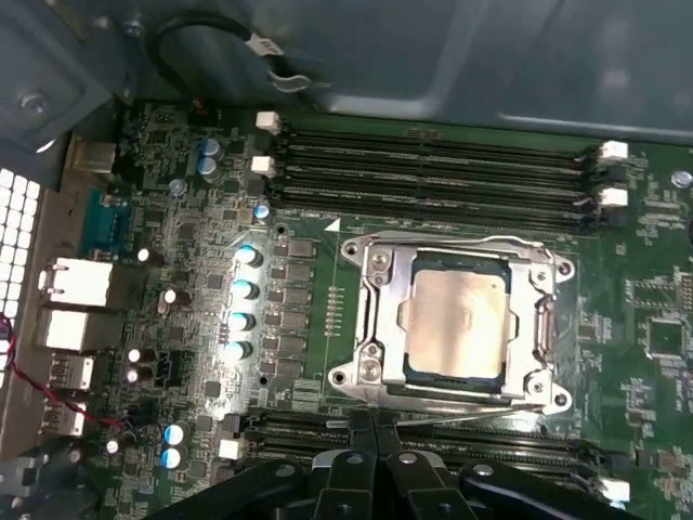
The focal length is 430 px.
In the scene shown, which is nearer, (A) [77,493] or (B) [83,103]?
(B) [83,103]

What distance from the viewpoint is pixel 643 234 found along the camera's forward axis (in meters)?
0.190

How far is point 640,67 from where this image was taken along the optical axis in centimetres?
14.9

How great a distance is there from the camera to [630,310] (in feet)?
0.609

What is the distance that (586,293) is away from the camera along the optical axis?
187mm

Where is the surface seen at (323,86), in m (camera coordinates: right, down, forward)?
(-0.009, -0.078, 0.187)

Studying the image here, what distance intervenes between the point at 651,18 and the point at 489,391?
0.455ft

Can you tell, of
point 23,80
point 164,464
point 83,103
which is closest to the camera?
point 23,80

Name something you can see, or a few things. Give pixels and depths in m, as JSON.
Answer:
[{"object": "closed cpu cover", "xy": [379, 265], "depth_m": 0.184}, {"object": "thin locking lever", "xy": [442, 420], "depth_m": 0.179}]

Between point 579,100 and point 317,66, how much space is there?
4.21 inches

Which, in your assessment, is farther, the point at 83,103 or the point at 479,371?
the point at 479,371

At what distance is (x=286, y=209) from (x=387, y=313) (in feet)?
0.210

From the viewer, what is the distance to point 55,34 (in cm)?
12.3

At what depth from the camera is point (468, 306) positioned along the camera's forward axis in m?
0.179

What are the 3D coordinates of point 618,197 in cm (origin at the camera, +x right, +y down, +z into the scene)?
(11.2, -2.7, 17.4)

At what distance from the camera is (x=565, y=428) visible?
179mm

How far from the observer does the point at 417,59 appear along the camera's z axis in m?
0.161

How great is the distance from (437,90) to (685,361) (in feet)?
0.515
